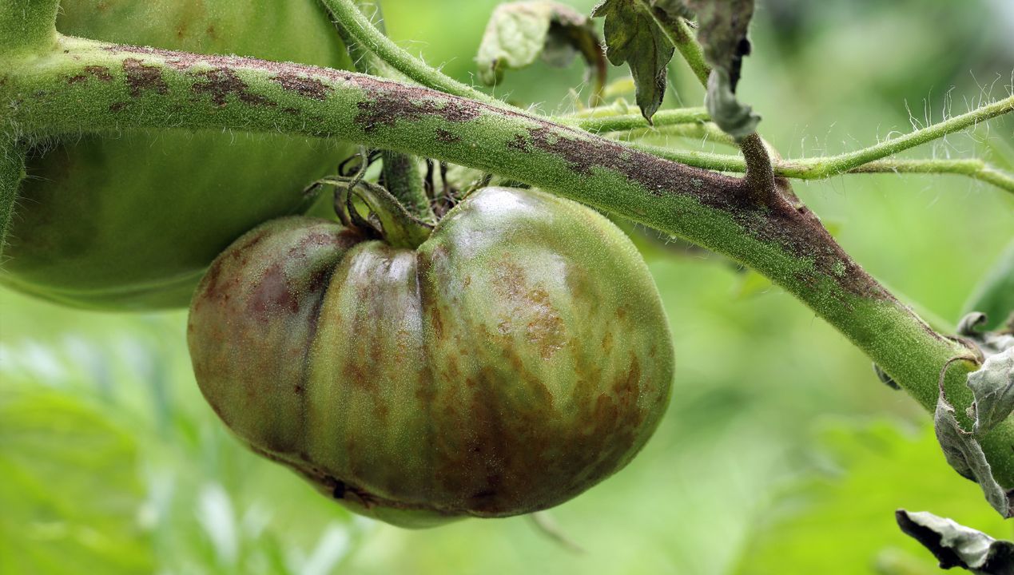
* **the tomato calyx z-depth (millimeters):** 290
